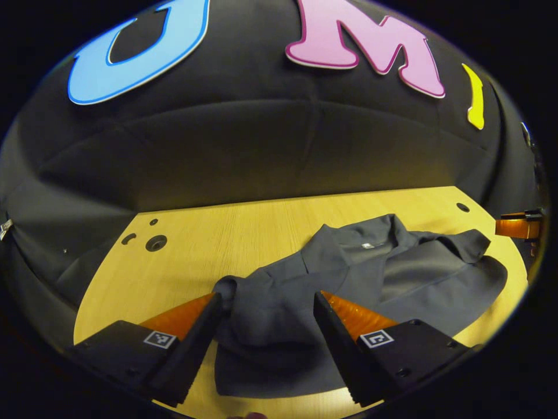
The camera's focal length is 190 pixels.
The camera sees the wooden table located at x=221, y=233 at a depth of 342 millimetres.
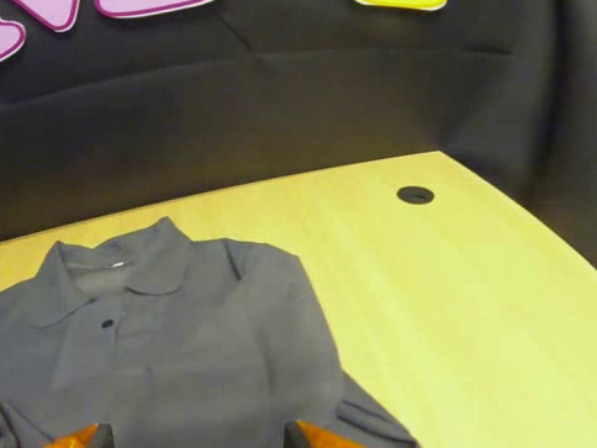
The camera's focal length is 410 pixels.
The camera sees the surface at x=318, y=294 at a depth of 384 millimetres.
